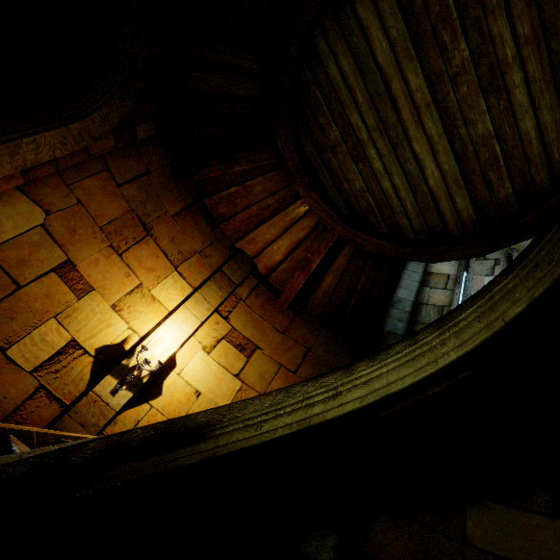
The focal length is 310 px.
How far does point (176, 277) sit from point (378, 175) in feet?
12.6

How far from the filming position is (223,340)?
5.79 metres

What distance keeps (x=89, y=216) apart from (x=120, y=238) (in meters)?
0.55

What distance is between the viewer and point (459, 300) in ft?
24.0

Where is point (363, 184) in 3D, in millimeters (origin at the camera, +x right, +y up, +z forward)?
(1160, 1324, 4256)

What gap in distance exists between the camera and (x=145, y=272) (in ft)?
17.5

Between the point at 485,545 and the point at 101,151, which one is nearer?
the point at 485,545

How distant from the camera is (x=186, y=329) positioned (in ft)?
17.6

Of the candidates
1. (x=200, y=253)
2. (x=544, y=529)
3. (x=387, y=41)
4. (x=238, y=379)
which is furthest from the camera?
(x=200, y=253)

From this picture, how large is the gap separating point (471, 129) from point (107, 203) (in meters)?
5.07

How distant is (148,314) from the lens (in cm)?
521

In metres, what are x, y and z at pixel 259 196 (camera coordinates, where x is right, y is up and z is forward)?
(-0.37, 1.51, 5.63)

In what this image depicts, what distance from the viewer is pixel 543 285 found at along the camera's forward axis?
3.02m

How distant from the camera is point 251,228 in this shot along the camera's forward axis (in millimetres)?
6219

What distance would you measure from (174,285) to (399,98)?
14.7 ft

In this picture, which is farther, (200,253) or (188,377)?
(200,253)

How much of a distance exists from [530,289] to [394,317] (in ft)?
12.6

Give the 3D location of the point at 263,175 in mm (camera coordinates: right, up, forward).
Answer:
(-284, 1792, 5312)

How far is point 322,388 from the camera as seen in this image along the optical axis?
9.45 feet

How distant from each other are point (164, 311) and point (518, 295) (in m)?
5.00

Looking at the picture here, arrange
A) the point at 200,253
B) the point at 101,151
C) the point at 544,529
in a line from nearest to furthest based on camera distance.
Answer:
the point at 544,529 < the point at 101,151 < the point at 200,253

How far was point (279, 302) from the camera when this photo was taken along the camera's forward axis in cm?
655

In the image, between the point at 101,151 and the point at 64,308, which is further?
the point at 101,151
